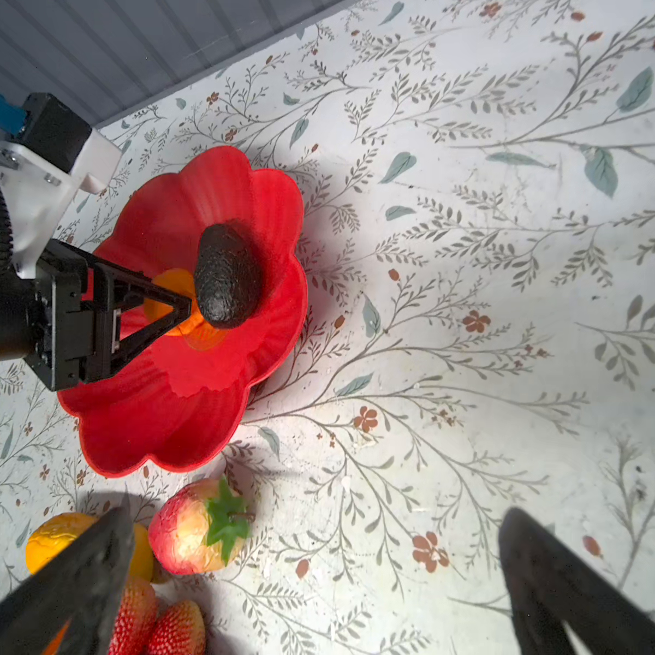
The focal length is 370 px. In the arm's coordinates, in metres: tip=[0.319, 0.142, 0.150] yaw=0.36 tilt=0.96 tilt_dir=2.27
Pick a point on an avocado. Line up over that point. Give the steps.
Avocado: at (228, 276)
Spot straight below the gripper: (421, 507)
Offset right in the image ≈ -0.112 m
Offset up in the image ≈ 0.145 m
Image right, in the arm's axes = (cos(yaw), sin(yaw)) = (cos(0.36), sin(0.36)) = (0.936, 0.352)
Image up, in the arm's axes = (-sin(yaw), cos(yaw)) = (-0.352, 0.936)
Move = offset right × image right + offset up × image up = -0.112 × (0.936, 0.352) + 0.145 × (-0.352, 0.936) = (-0.156, 0.096) m
New position = tip + move = (0.319, 0.142) + (-0.156, 0.096) = (0.163, 0.238) m
Length of the move = √((-0.156)² + 0.096²) = 0.183 m
Lined up already (within 0.02 m)? 0.183 ≥ 0.02, so no
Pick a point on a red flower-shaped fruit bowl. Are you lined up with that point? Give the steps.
Red flower-shaped fruit bowl: at (163, 415)
Spot straight below the gripper: (421, 507)
Offset right in the image ≈ -0.198 m
Offset up in the image ≈ 0.064 m
Image right, in the arm's axes = (cos(yaw), sin(yaw)) = (cos(0.36), sin(0.36)) = (0.936, 0.352)
Image up, in the arm's axes = (-sin(yaw), cos(yaw)) = (-0.352, 0.936)
Move = offset right × image right + offset up × image up = -0.198 × (0.936, 0.352) + 0.064 × (-0.352, 0.936) = (-0.208, -0.010) m
New position = tip + move = (0.319, 0.142) + (-0.208, -0.010) = (0.111, 0.132) m
Length of the move = √((-0.208)² + (-0.010)²) = 0.208 m
Lined up (within 0.02 m)? 0.208 ≥ 0.02, so no
